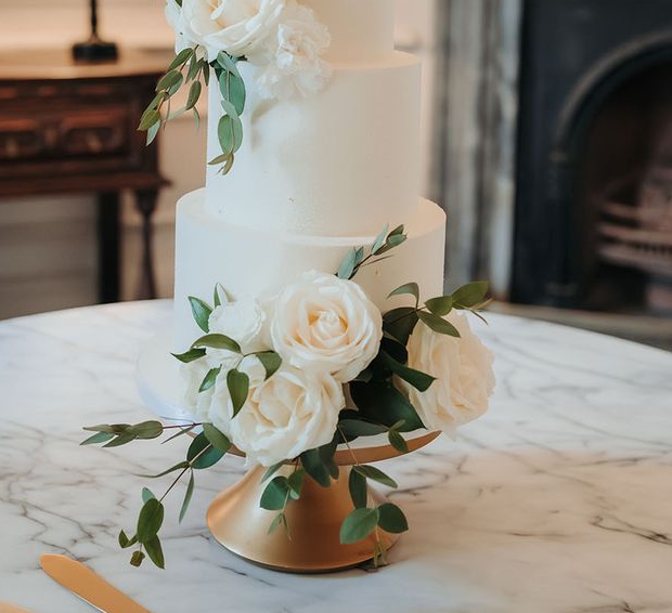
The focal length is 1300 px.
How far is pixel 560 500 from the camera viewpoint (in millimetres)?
1263

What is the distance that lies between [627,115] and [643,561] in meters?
2.72

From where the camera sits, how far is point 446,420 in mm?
1025

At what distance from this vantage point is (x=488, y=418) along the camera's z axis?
146 centimetres

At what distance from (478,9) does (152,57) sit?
904 mm

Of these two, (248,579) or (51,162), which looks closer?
(248,579)

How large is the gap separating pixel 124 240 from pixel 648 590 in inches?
103

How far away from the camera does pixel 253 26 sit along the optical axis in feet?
3.26

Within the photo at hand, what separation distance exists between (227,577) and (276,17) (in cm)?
46

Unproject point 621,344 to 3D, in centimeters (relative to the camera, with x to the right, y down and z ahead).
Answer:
(38, 5, 172)

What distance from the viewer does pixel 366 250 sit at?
3.53 feet

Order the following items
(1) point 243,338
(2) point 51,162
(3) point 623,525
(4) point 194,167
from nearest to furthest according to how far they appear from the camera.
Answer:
(1) point 243,338, (3) point 623,525, (2) point 51,162, (4) point 194,167

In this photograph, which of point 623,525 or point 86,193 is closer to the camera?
point 623,525

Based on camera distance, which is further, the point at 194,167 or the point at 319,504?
the point at 194,167

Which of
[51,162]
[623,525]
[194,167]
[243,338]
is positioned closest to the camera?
[243,338]

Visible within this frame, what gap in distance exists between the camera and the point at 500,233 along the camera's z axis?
11.9 ft

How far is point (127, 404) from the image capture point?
1.47 meters

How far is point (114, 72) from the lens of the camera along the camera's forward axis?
2.88 metres

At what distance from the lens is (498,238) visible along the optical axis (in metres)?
3.64

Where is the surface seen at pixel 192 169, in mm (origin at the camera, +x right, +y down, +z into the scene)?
(-396, -378, 3571)

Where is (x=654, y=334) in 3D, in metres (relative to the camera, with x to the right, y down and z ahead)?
(0.86, 0.07, 3.52)

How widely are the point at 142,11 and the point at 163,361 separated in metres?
2.33

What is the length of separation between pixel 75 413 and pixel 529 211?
2.34m
